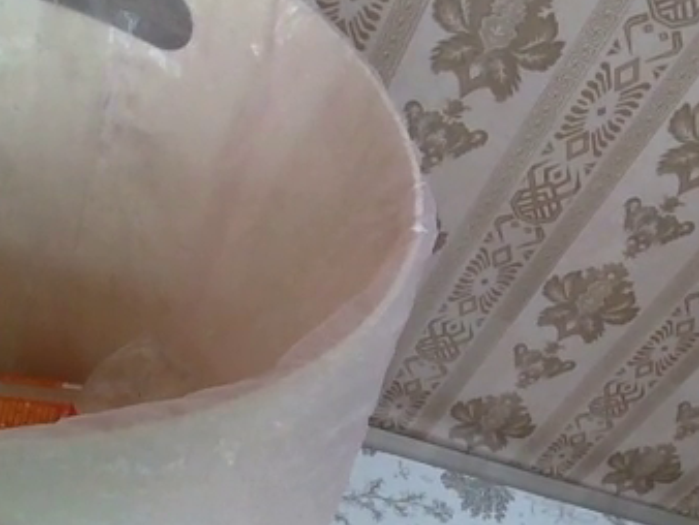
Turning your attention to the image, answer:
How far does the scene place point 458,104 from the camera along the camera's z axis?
1.424 ft

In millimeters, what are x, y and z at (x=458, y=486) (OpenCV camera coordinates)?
(79, 163, 569)

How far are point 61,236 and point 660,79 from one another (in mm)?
317

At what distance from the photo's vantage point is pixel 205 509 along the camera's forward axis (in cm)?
17.9

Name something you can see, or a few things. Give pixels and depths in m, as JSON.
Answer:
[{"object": "bin", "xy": [385, 205], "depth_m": 0.282}]

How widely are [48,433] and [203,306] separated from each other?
0.821 feet

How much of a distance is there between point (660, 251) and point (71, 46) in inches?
13.33

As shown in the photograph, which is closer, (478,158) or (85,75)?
(85,75)

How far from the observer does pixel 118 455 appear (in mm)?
162

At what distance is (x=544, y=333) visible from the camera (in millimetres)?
535

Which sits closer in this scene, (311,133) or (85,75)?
(311,133)

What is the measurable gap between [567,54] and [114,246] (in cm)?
24.9

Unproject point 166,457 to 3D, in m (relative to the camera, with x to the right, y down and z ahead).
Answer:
(-0.037, 0.040, 0.167)

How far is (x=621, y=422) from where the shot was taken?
58.8 cm

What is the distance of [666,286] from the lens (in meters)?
0.500

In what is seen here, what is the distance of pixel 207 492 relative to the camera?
17.7 cm

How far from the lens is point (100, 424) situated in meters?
0.166
